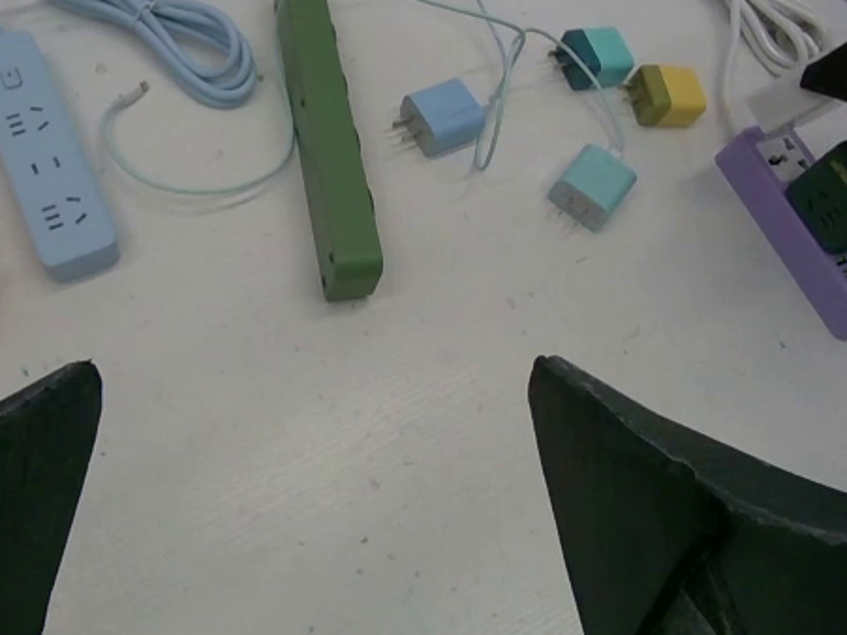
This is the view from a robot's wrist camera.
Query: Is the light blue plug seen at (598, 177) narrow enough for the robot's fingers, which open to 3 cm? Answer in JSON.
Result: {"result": false}
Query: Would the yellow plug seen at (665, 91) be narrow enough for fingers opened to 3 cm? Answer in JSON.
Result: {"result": false}
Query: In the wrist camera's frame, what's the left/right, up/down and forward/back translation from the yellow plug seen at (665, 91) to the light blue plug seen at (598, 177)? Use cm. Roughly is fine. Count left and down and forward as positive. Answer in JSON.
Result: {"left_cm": 7, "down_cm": 7, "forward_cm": -5}
